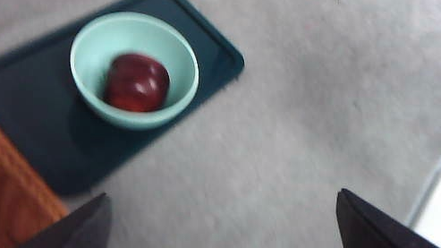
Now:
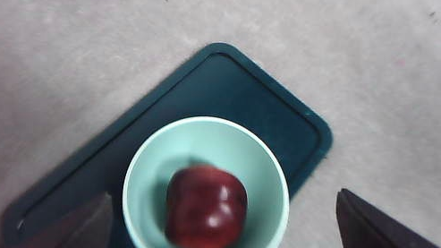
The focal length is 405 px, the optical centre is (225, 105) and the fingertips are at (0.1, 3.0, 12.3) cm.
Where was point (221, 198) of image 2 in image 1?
[149, 73]
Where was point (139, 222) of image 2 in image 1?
[83, 79]
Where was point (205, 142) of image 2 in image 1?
[142, 41]
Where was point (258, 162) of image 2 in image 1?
[181, 59]
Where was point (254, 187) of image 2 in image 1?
[176, 76]
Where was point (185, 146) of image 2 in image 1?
[127, 42]
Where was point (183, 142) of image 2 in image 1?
[125, 39]
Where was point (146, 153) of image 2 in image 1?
[92, 37]
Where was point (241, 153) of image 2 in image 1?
[169, 51]
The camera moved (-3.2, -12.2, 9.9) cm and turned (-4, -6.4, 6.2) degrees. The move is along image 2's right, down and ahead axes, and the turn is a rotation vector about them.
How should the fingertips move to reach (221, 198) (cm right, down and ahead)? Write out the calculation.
Same point in image 1: (149, 73)
Lens distortion: small
Without the rotation = (149, 73) rotated by (4, 6.4, -6.2) degrees = (190, 51)
Disparity in y = 51 - 198 = -147 px
Pixels from centre = 51 - 105 = -54 px
Depth = (focal length * move down - pixels from centre * move ahead) / disparity = (405 * (-12.2) - (-54) * 9.9) / (-147) = (-4941 - (-534.6)) / (-147) = -4406.4 / (-147) = 30.0 cm
Right of the camera = (x - centre x) * depth / focal length = (221 - 225) * 30.0 / 405 = -0.3 cm
Down from the camera = (y - centre y) * depth / focal length = (198 - 105) * 30.0 / 405 = 6.9 cm
Offset = (right, down, depth) - fingertips = (-0.3, 6.9, 30.0) - (0.1, 3.0, 12.3) = (-0.4, 3.9, 17.7) cm
Between the fingers? no
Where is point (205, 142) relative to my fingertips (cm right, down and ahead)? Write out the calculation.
Same point in image 1: (142, 41)
Lens distortion: small
Without the rotation = (142, 41) rotated by (4, 6.4, -6.2) degrees = (180, 20)
Disparity in y = 20 - 142 = -122 px
Pixels from centre = 20 - 105 = -85 px
Depth = (focal length * move down - pixels from centre * move ahead) / disparity = (405 * (-12.2) - (-85) * 9.9) / (-122) = (-4941 - (-841.5)) / (-122) = -4099.5 / (-122) = 33.6 cm
Right of the camera = (x - centre x) * depth / focal length = (205 - 225) * 33.6 / 405 = -1.7 cm
Down from the camera = (y - centre y) * depth / focal length = (142 - 105) * 33.6 / 405 = 3.1 cm
Offset = (right, down, depth) - fingertips = (-1.7, 3.1, 33.6) - (0.1, 3.0, 12.3) = (-1.8, 0.1, 21.3) cm
Between the fingers? no
